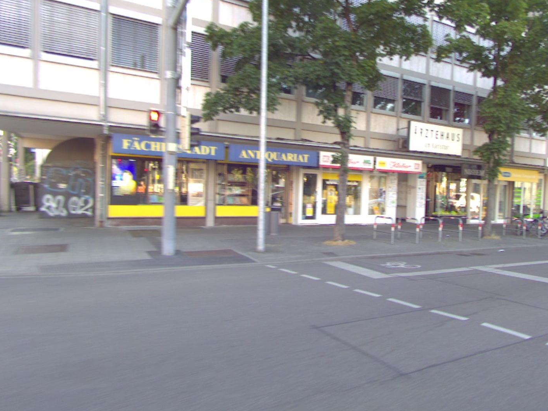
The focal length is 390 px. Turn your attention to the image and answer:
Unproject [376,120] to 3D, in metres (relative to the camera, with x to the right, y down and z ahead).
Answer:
(4.69, -3.71, 17.37)

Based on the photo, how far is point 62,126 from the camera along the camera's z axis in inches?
441

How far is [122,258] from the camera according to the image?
8.35m

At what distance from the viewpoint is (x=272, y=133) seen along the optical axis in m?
15.3

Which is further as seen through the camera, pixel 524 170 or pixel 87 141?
pixel 524 170

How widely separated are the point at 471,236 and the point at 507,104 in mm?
4702

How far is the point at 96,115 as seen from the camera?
12.6m

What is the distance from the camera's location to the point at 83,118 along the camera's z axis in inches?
423

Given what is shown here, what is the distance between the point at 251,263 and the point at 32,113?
6822 mm

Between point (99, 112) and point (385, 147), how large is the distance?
11.9 m

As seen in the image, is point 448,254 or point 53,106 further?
point 53,106

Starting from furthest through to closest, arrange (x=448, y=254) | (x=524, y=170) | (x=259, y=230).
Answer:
(x=524, y=170)
(x=448, y=254)
(x=259, y=230)

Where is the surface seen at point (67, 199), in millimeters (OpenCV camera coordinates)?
(-7876, -236, 15199)

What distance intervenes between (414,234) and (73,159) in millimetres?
13251

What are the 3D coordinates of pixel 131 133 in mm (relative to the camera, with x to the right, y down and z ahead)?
(-4136, -2014, 11500)

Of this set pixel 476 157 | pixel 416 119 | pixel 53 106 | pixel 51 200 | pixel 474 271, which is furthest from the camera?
pixel 476 157

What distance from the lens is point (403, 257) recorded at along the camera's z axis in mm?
9855

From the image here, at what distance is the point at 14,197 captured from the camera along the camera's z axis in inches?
701

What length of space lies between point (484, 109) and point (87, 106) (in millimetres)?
13462

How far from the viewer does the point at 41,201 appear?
14.9m

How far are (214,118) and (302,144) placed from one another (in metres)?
3.36

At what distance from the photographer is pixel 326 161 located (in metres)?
14.4

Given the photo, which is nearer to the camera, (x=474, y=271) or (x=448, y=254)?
(x=474, y=271)
